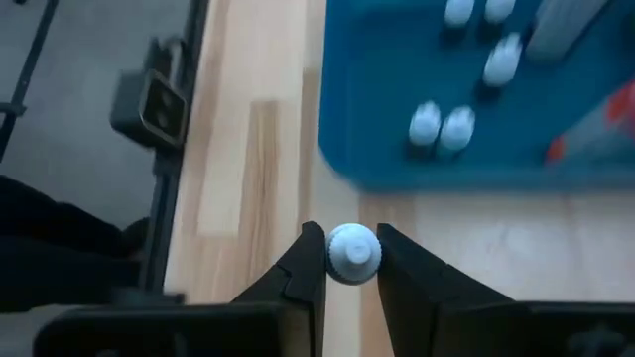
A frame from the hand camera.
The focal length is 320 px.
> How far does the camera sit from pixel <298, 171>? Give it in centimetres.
24.0 cm
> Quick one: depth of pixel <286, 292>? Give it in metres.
0.062 m
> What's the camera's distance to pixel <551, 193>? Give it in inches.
8.0 in
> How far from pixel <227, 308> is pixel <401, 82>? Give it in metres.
0.241 m
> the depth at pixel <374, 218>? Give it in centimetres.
21.9 cm
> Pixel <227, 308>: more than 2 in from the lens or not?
no
